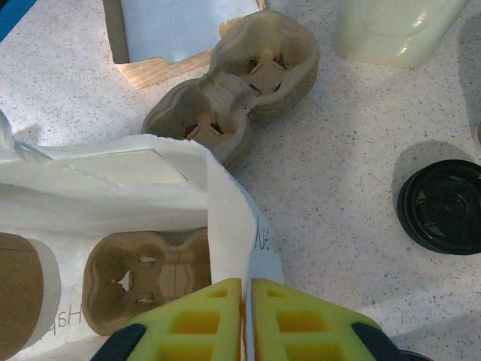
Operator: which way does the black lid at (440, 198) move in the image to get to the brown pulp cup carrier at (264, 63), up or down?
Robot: up
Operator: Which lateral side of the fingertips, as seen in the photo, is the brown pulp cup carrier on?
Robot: right
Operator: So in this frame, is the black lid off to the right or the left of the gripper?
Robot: right
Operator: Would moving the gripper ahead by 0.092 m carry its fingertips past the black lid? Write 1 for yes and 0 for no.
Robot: 0
